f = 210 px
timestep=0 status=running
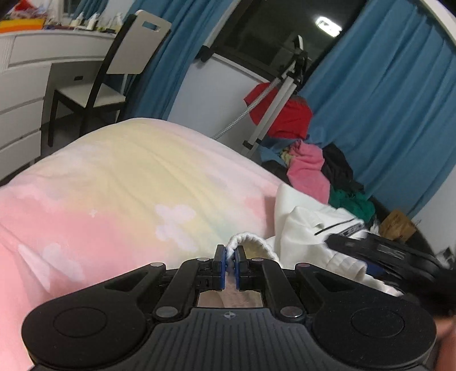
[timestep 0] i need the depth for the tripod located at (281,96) about 0.96m
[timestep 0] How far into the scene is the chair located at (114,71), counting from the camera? about 0.85m
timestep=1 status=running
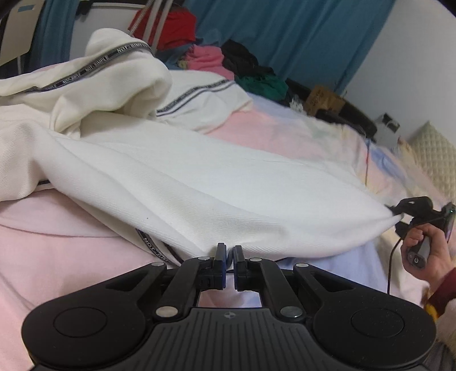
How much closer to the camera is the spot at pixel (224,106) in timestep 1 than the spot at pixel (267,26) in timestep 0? 0.82m
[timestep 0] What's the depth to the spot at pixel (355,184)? about 1.26m
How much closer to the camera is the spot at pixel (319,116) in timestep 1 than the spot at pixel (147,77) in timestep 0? 0.25m
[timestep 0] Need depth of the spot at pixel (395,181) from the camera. about 1.46m
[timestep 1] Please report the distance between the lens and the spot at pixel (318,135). about 0.62m
